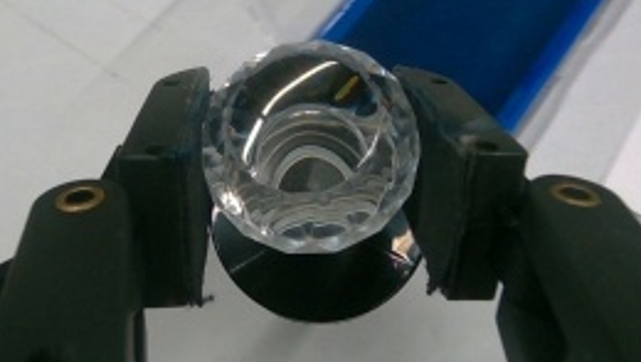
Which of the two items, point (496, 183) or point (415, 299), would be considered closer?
point (496, 183)

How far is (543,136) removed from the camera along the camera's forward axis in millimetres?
206

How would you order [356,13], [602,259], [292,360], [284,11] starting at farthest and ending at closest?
1. [284,11]
2. [356,13]
3. [292,360]
4. [602,259]

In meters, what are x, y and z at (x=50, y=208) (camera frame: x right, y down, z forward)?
(-0.038, 0.004, 0.072)

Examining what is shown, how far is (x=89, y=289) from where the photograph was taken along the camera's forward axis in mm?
59

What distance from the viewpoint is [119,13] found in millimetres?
243

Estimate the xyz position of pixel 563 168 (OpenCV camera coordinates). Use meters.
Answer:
(0.087, -0.005, 0.201)

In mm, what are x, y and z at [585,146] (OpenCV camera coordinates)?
(96, -13, 204)

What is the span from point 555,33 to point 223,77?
0.132m

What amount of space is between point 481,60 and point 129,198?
162 millimetres

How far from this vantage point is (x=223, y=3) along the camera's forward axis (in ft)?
0.790

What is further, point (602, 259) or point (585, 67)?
point (585, 67)

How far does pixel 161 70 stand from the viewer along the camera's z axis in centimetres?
22.8

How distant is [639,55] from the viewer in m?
0.217

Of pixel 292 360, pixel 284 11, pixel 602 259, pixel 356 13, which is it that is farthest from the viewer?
pixel 284 11

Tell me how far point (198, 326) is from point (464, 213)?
129 millimetres

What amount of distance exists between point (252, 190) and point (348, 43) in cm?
13.6

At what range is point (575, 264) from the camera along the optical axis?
0.066 metres

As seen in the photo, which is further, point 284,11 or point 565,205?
point 284,11

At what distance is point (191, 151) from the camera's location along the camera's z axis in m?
0.081

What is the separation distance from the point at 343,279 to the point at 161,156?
5.0 cm

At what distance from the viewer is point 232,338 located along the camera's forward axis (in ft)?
0.602
